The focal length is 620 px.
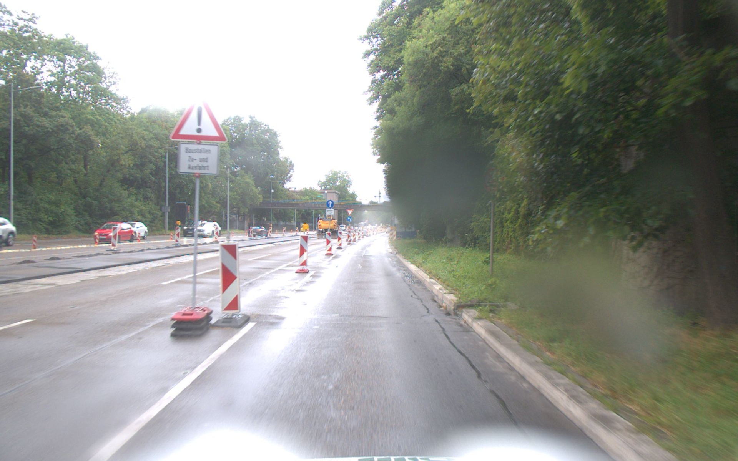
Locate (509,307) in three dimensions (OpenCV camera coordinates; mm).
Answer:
(2129, 1222, 9799)

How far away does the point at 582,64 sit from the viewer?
585cm

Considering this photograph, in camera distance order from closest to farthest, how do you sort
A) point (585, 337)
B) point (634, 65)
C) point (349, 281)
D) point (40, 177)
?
point (634, 65)
point (585, 337)
point (349, 281)
point (40, 177)

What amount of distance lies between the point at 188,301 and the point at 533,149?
306 inches

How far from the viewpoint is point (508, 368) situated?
22.9 ft

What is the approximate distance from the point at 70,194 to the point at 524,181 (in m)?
58.3

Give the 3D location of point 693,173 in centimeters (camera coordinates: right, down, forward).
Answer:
(392, -62, 764)

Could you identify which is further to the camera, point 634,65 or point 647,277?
point 647,277

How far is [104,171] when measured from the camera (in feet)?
195

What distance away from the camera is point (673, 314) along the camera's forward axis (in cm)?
858

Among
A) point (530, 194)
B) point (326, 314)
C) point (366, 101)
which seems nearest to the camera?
point (530, 194)

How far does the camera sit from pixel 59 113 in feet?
148

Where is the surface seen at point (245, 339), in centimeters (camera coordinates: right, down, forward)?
(-178, 149, 857)

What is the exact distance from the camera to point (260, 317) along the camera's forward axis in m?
10.2

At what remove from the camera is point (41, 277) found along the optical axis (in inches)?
691

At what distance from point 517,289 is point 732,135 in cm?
499

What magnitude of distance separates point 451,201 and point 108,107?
36451 millimetres

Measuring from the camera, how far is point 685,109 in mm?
6709

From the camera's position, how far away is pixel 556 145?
27.1 ft

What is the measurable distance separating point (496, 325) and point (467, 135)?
2337 cm

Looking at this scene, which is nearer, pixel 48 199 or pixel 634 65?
pixel 634 65

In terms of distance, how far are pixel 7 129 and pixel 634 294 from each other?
144ft

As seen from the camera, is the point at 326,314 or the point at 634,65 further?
the point at 326,314
